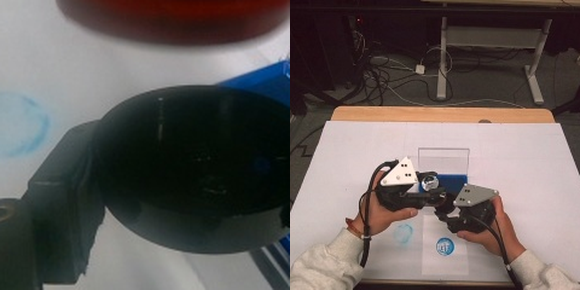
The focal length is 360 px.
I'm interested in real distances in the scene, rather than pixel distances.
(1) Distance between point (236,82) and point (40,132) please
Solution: approx. 4.3 inches
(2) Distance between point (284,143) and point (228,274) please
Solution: approx. 3.1 inches
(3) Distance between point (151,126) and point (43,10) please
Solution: approx. 7.7 inches
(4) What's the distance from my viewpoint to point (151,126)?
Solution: approx. 3.7 inches
